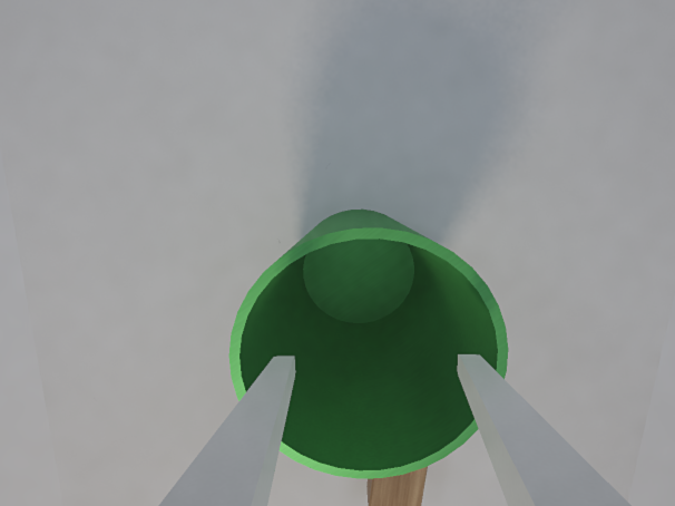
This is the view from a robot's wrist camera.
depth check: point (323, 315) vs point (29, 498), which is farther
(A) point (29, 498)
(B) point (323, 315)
(A) point (29, 498)
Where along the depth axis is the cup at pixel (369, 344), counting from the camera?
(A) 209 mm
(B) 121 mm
(A) 209 mm
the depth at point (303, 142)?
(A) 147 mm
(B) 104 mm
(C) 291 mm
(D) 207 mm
(D) 207 mm
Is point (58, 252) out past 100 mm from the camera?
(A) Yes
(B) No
(A) Yes
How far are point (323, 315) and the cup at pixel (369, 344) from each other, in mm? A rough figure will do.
26 mm
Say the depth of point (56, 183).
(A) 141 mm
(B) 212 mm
(B) 212 mm
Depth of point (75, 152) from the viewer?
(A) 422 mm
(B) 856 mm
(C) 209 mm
(C) 209 mm
